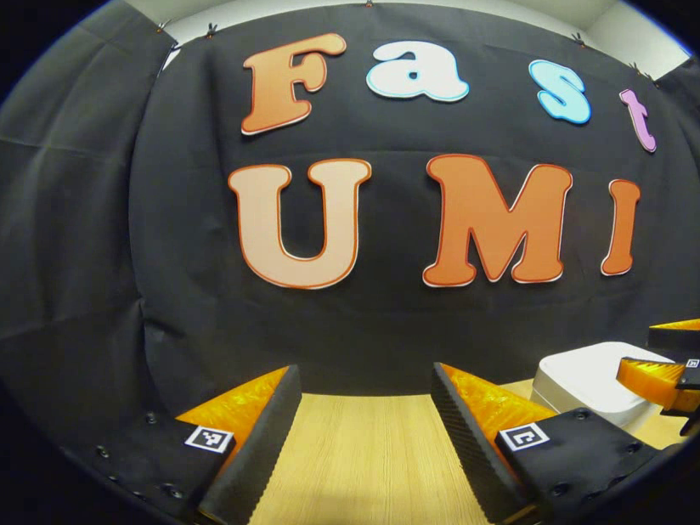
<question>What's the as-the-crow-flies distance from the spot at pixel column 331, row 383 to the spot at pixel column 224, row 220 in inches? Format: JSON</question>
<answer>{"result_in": 21.9}</answer>
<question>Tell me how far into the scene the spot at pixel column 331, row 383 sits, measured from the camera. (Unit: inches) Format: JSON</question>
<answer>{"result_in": 26.6}</answer>
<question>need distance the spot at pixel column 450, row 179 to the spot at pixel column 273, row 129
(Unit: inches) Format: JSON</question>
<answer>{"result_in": 17.0}</answer>
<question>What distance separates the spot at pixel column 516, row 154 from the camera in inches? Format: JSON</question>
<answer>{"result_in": 20.0}</answer>
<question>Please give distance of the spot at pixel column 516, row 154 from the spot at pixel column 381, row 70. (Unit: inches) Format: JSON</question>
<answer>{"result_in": 15.7}</answer>
